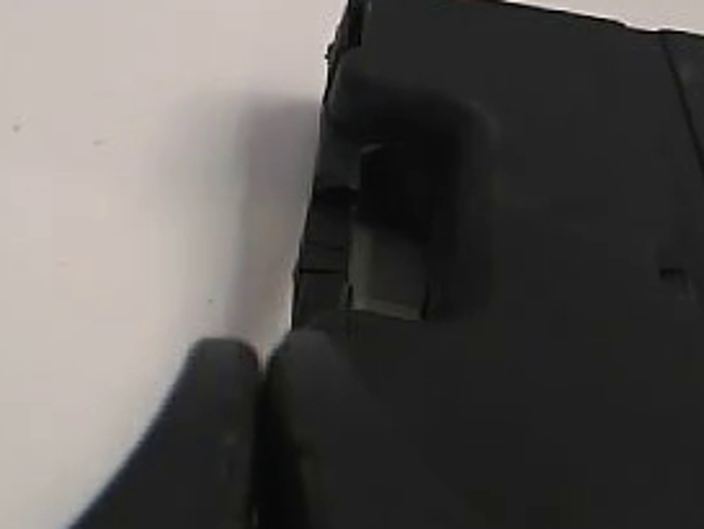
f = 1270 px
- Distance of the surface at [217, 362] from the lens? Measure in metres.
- 0.111 m.
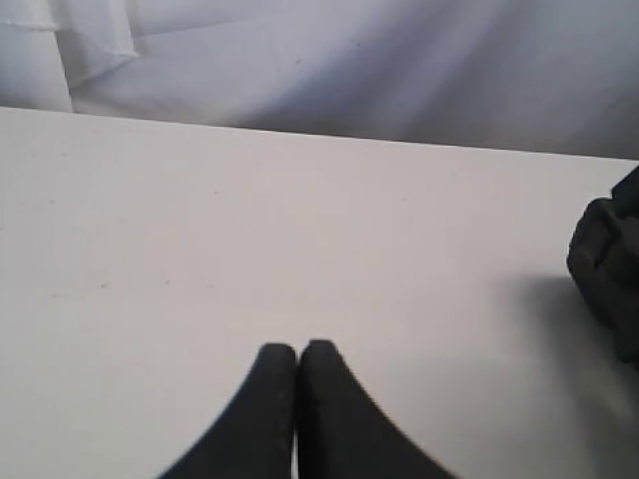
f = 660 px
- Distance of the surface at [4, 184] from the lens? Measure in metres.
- 0.558 m.
